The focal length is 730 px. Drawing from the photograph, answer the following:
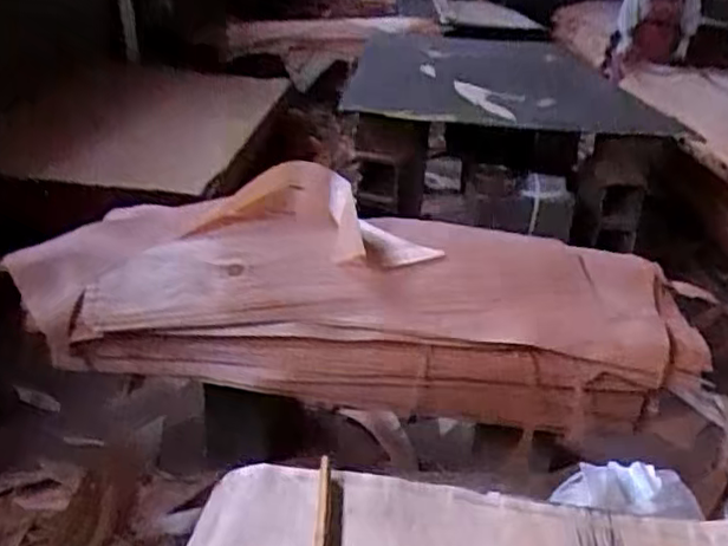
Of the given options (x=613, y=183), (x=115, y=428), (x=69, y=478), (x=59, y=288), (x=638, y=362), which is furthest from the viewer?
(x=613, y=183)

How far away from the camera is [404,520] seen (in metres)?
0.85

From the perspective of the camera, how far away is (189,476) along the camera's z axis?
6.546 ft

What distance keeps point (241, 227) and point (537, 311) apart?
751 mm

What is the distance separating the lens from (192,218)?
1894 millimetres

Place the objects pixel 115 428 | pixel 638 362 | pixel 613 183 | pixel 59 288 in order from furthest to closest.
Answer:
pixel 613 183 → pixel 115 428 → pixel 59 288 → pixel 638 362

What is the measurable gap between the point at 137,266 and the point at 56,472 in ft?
2.18

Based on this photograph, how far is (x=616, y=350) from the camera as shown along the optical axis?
1.56 metres

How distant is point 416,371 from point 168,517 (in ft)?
2.49

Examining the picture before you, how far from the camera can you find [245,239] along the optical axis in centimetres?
178.8

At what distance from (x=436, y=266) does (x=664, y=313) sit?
51.2cm

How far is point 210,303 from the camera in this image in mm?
1706

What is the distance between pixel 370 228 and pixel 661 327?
0.76m

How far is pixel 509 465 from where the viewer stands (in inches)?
77.97

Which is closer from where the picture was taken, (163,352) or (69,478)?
(163,352)

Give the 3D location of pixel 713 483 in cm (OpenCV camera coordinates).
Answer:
(113.1, 68.4, 238.6)

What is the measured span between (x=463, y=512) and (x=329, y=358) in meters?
0.83

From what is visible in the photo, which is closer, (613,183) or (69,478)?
(69,478)

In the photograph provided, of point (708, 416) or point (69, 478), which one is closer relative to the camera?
point (69, 478)

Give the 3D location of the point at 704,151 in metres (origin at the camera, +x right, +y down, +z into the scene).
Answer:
(1.244, -0.442, 2.686)

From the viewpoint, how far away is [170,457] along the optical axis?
6.672 ft

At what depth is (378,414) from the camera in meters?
2.19

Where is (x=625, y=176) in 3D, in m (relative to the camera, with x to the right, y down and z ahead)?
(0.953, -0.351, 2.673)
